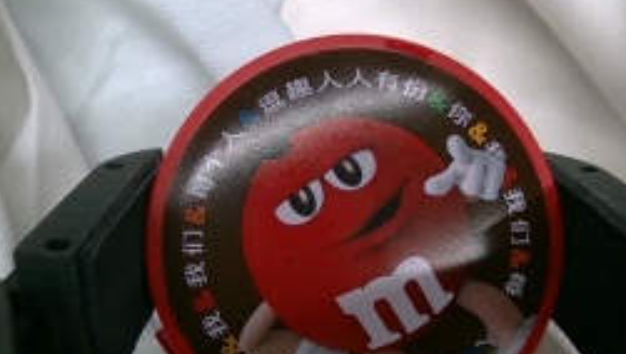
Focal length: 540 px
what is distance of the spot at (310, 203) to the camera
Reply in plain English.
In this image, the depth of the spot at (310, 203) is roughly 7.1 cm.
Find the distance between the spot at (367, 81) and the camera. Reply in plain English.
Along the camera's viewing axis, the spot at (367, 81) is 7.3 cm out.
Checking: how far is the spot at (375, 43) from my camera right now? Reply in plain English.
The spot at (375, 43) has a depth from the camera of 7.5 cm.
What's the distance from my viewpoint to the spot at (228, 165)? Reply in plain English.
The z-distance from the camera to the spot at (228, 165) is 7.2 cm.
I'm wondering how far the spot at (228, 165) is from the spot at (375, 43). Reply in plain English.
A straight line from the spot at (375, 43) to the spot at (228, 165) would be 2.6 cm long.
